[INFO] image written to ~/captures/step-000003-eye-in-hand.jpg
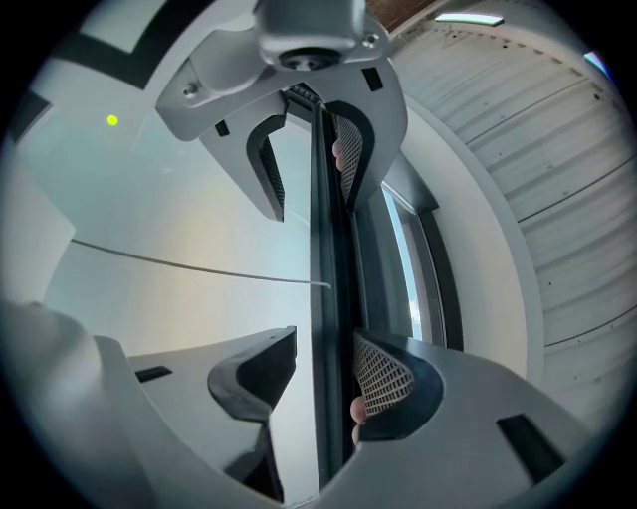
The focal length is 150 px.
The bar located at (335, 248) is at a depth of 12 centimeters.
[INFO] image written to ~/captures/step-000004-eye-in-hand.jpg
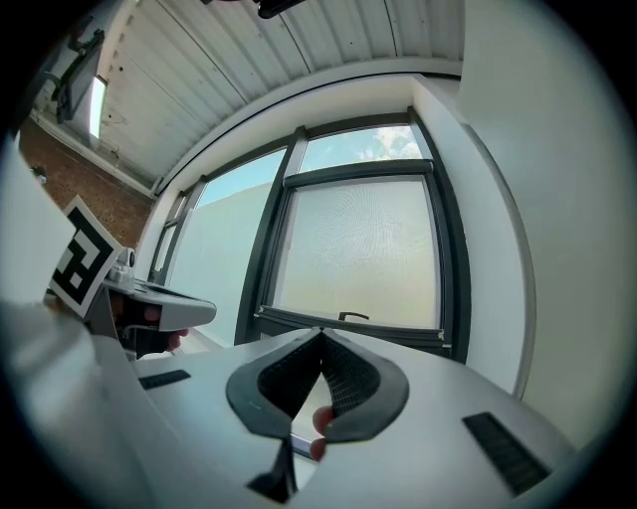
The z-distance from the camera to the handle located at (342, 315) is 59 centimeters.
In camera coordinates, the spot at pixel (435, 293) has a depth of 51 centimeters.
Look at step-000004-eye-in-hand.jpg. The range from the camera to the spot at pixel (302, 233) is 83 centimeters.
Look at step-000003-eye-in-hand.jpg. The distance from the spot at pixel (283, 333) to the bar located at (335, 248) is 7 centimeters.
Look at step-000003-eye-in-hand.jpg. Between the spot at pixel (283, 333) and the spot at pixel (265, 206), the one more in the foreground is the spot at pixel (283, 333).
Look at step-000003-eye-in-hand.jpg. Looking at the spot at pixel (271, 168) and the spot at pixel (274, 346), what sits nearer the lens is the spot at pixel (274, 346).
